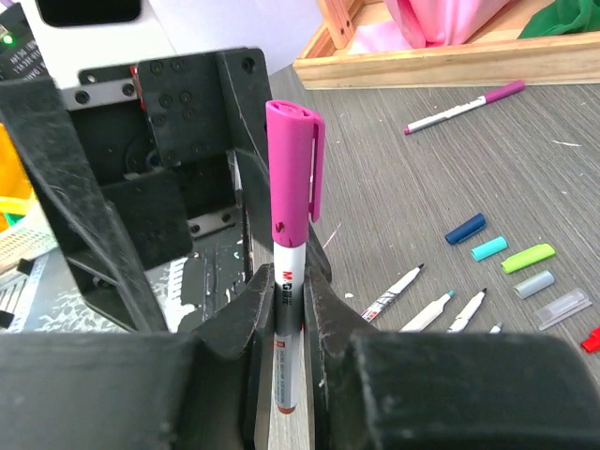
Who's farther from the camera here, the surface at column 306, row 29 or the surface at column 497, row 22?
It's the surface at column 306, row 29.
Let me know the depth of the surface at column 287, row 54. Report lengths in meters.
It's 0.763m away.
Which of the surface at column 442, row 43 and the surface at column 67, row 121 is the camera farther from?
The surface at column 442, row 43 is further away.
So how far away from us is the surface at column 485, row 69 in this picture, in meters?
About 0.440m.
